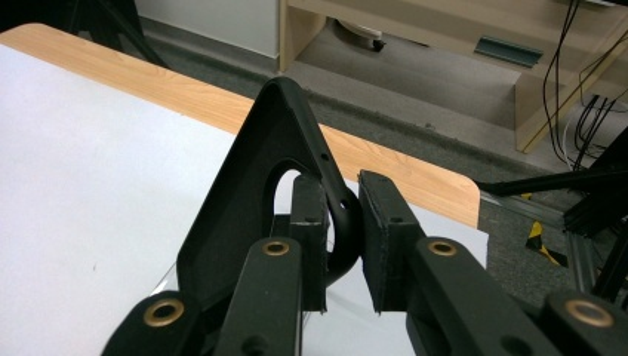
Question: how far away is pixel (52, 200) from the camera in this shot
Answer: approx. 32.6 cm

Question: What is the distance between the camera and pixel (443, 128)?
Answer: approx. 147.2 cm

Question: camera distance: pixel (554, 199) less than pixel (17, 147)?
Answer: no

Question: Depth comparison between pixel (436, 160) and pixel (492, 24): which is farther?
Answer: pixel (436, 160)

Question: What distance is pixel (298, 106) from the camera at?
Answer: approx. 10.9 cm

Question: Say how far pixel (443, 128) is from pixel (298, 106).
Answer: approx. 150.4 cm

